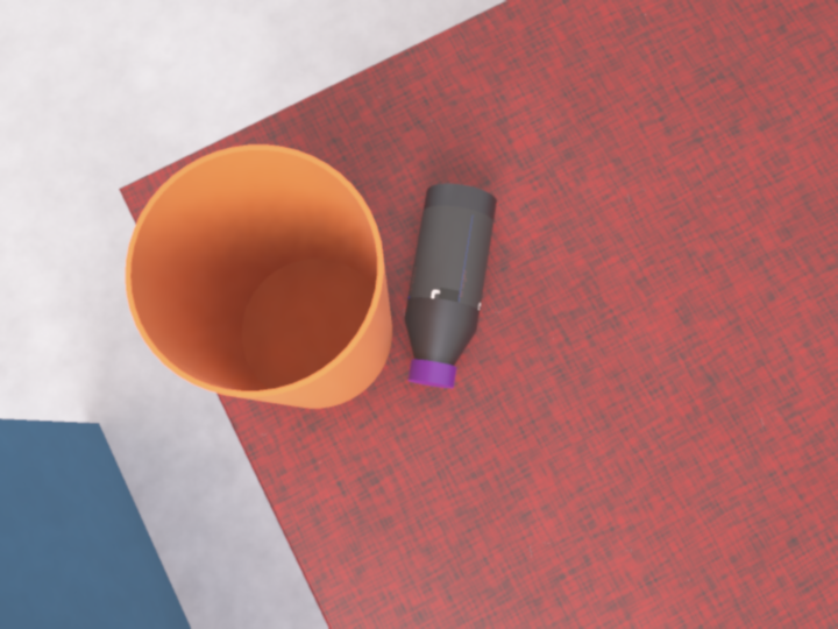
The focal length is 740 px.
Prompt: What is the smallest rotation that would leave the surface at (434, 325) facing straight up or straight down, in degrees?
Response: 25

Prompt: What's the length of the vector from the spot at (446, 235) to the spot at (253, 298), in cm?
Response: 14.0

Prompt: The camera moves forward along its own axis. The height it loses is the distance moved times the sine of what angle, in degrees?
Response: 81

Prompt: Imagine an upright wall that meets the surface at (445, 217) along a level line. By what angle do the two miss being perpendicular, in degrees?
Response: 21

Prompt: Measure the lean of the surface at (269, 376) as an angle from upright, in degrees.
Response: 90

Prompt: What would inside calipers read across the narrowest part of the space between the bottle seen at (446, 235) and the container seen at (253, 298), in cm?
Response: 0.8

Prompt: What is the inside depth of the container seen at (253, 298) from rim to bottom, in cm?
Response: 18.7

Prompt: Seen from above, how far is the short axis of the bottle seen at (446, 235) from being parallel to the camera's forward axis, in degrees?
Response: 80

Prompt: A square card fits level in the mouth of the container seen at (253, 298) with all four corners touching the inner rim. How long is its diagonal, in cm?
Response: 10.5

